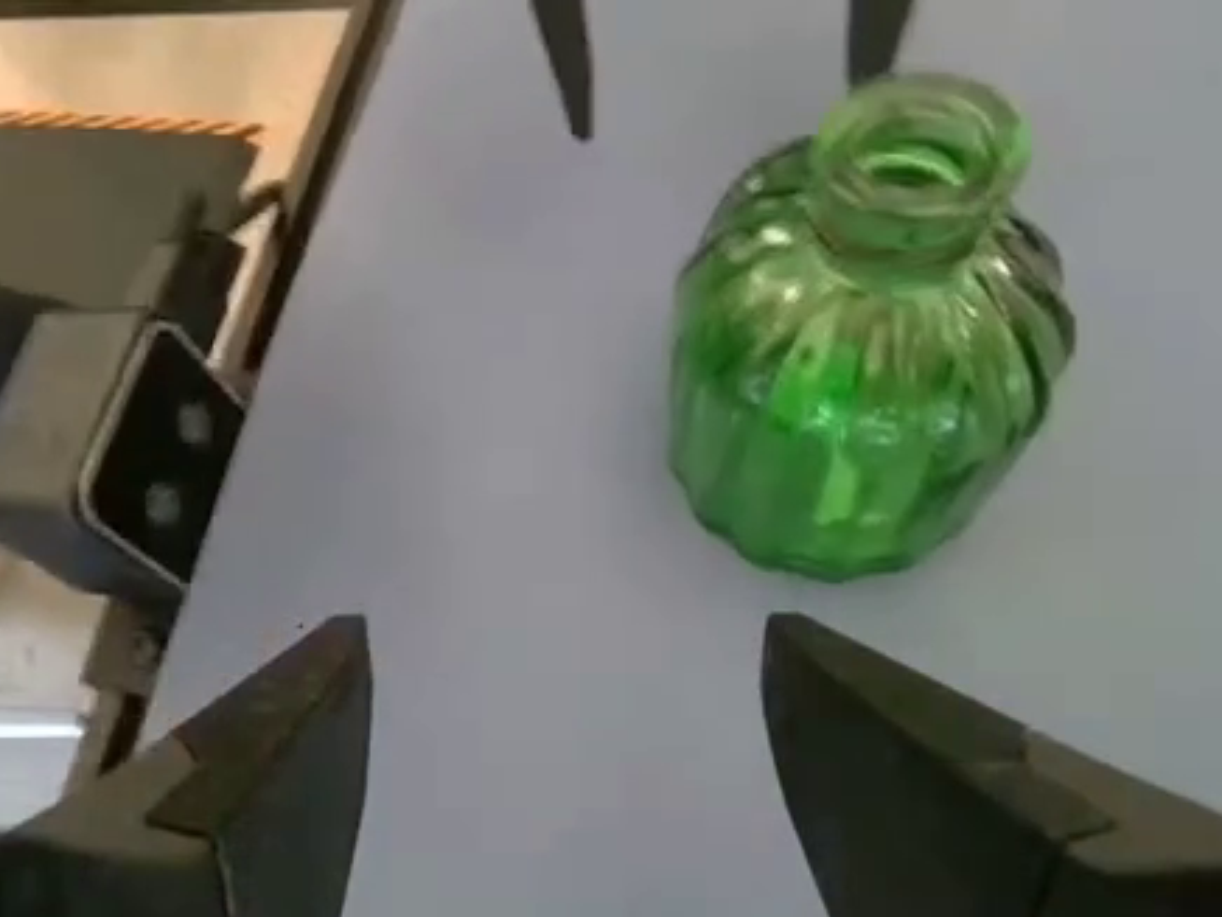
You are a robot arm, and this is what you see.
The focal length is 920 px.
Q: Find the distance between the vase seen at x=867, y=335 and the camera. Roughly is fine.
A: around 14 cm
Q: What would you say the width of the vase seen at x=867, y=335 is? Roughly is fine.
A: around 6 cm
